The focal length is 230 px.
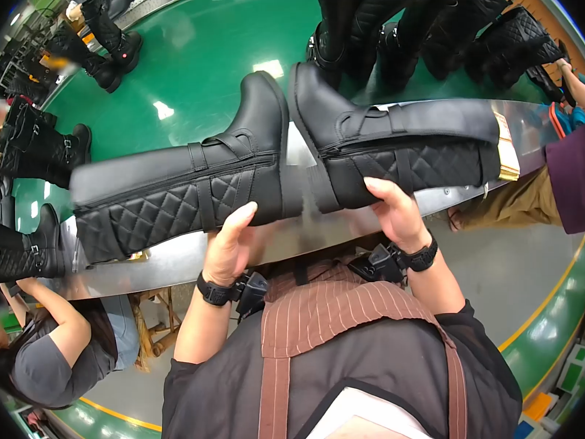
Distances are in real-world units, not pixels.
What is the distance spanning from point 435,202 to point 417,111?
0.761 ft

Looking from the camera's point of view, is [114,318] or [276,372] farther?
[114,318]

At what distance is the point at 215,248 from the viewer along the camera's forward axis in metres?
0.25

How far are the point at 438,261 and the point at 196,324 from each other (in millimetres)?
365

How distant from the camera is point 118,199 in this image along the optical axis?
0.20 meters

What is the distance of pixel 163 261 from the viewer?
15.13 inches

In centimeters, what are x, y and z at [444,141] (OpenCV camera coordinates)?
(18.2, -9.2, 21.2)

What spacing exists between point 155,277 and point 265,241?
0.817 ft

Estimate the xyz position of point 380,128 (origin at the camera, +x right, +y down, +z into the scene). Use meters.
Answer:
(0.097, -0.101, 0.220)

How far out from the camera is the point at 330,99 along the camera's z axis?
0.766 ft

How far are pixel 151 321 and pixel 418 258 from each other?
4.657 feet

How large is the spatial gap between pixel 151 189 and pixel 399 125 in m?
0.28

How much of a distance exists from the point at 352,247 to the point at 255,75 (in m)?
0.36

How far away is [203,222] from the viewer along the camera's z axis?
0.781 ft

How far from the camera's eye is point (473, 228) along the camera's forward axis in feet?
2.90

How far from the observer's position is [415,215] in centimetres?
23.9

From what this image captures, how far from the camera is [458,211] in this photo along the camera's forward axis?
39.67 inches

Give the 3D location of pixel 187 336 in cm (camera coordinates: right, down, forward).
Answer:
(-16.2, 18.4, 28.8)

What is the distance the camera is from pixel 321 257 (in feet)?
1.43
